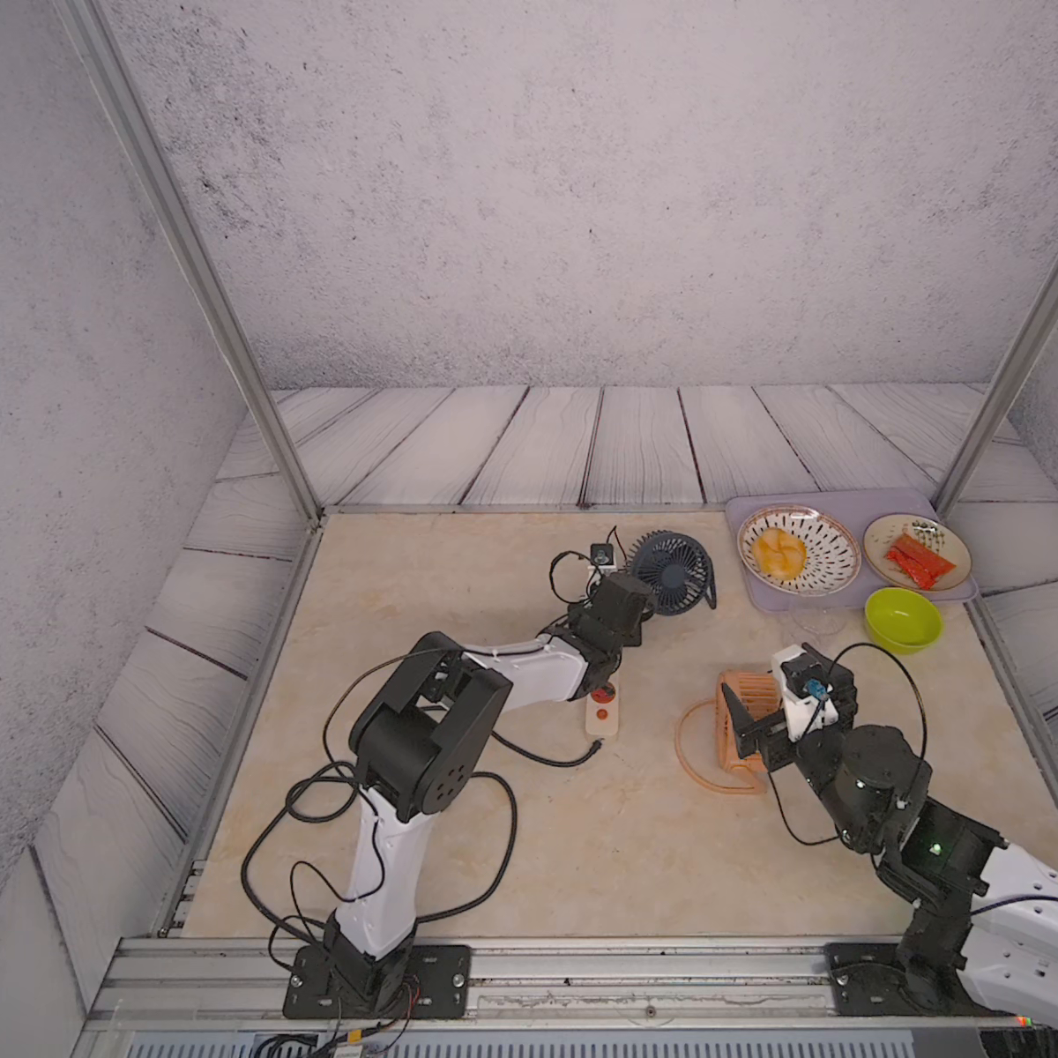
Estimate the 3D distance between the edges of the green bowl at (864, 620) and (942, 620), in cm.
12.4
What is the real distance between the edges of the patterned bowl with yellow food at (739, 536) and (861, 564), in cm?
20.4
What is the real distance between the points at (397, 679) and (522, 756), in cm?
39.9
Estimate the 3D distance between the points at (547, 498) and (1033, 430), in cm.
80.3
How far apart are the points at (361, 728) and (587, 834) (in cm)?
41.6
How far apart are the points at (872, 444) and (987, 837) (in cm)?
76.1
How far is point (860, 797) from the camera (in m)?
0.57
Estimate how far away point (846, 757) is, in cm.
56.4
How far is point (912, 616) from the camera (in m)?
1.05
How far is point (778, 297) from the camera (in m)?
0.96
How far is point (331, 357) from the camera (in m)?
1.04
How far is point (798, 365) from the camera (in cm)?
104.5
